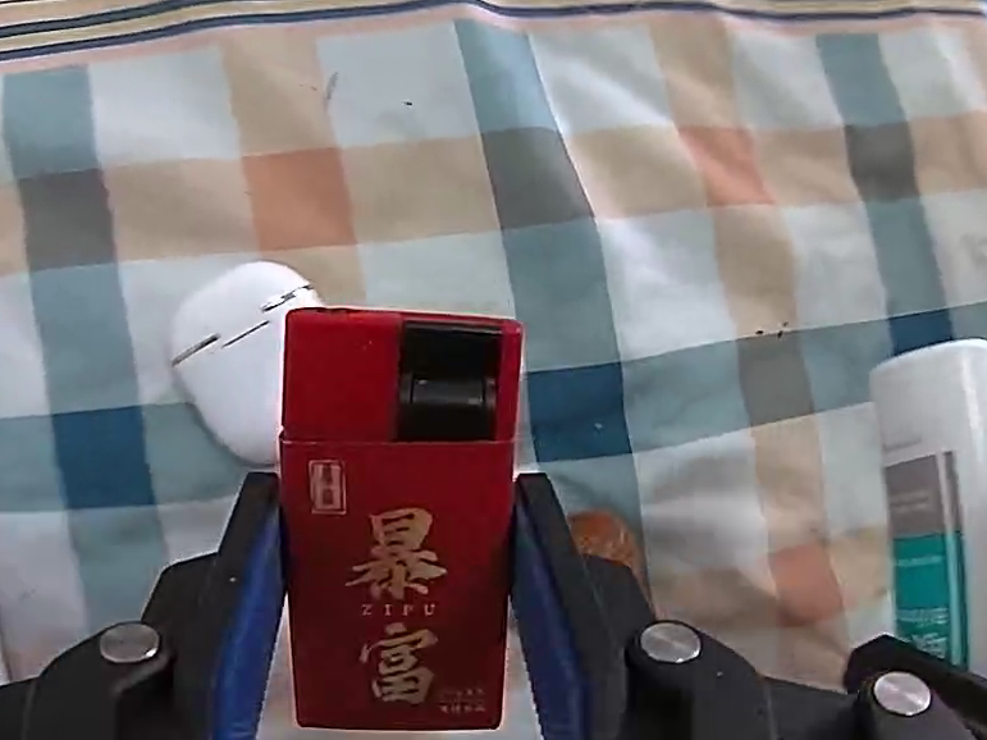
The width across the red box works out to 3.2 centimetres.
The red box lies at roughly 10.7 centimetres from the camera.
